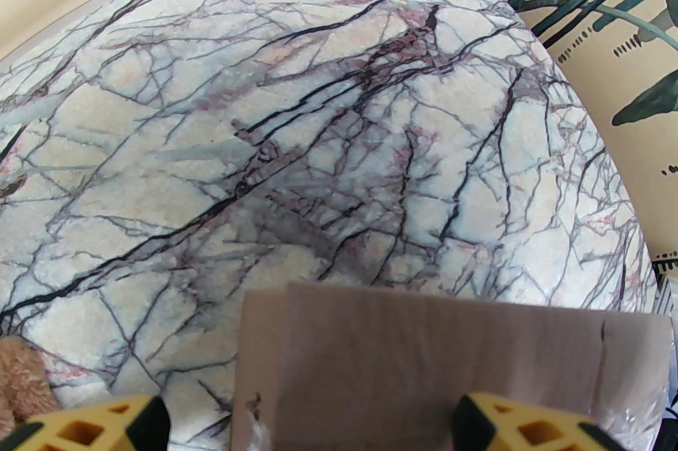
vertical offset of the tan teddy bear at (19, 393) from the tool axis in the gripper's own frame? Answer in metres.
The up/down move of the end effector in its own frame that lines it up with the tan teddy bear at (19, 393) is 0.074 m down.
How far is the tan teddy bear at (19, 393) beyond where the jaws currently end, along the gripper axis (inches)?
The forward distance from the fingertips along the gripper's axis to the tan teddy bear at (19, 393) is 1.5 in.
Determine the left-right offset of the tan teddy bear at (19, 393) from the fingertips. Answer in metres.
Measured sideways from the fingers, the position of the tan teddy bear at (19, 393) is 0.171 m left.
